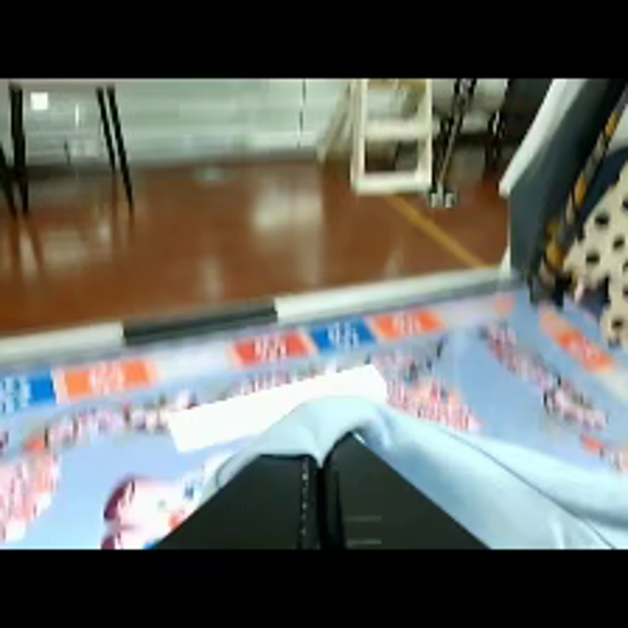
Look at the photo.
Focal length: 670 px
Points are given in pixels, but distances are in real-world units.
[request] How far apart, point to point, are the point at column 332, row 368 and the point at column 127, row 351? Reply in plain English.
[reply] Just about 35.2 centimetres.
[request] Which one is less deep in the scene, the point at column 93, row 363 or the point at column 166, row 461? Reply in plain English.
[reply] It's the point at column 166, row 461.
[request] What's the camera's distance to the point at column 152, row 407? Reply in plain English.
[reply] Maybe 104.2 centimetres.
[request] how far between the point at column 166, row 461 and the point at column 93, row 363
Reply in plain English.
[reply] Around 26.9 centimetres.
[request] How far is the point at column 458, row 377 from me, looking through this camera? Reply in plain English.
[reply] I'd estimate 115.6 centimetres.
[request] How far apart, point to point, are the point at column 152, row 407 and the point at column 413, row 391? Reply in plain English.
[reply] That's roughly 42.3 centimetres.
